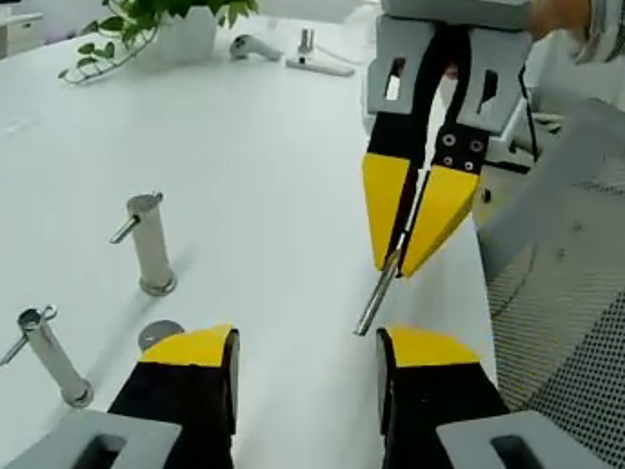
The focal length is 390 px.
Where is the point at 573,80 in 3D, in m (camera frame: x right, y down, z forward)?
(1.342, -0.705, 1.514)

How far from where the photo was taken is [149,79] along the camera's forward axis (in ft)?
2.061

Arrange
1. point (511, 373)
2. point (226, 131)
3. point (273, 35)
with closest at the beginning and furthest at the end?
1. point (511, 373)
2. point (226, 131)
3. point (273, 35)

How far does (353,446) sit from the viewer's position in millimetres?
171

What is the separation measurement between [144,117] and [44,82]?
0.349 metres

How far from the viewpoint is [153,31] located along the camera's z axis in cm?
66.7

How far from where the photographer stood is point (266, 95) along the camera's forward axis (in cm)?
59.9

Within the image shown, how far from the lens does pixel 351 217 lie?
1.101 ft

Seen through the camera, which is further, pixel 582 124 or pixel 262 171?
pixel 262 171

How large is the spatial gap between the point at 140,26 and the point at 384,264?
0.713m

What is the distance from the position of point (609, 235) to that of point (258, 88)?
58.2cm

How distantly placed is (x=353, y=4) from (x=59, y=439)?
2.386 meters

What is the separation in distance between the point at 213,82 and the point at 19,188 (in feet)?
1.401

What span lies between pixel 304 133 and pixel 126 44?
45.4 centimetres

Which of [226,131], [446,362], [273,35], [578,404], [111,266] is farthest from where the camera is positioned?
[273,35]

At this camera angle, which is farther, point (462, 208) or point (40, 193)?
point (40, 193)

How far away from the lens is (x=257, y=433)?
172 millimetres

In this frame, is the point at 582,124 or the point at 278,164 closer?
the point at 582,124

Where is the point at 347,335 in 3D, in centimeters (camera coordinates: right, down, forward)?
(2.2, 6.2, 23.1)

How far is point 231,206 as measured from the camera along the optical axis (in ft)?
1.084

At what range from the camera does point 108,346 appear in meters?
0.196

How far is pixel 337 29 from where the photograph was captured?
1.428m

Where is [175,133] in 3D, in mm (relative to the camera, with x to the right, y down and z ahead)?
(-169, -120, 441)
